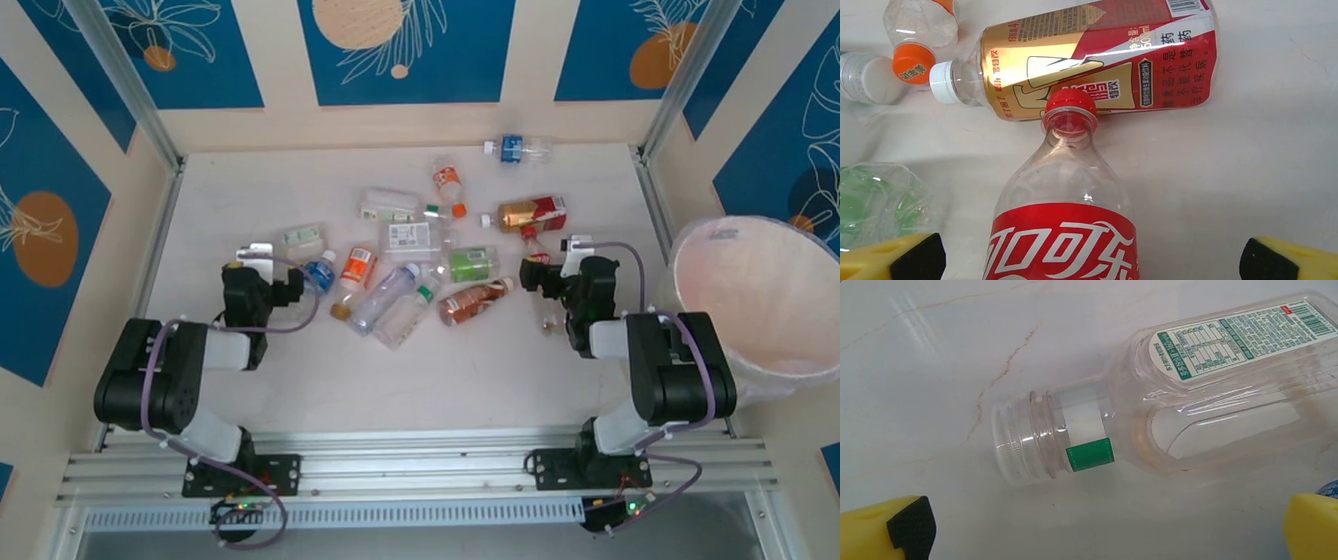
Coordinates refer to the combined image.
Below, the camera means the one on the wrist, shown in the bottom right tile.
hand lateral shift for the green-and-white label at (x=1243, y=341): right by 0.056 m
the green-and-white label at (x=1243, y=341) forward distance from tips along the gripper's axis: 0.068 m
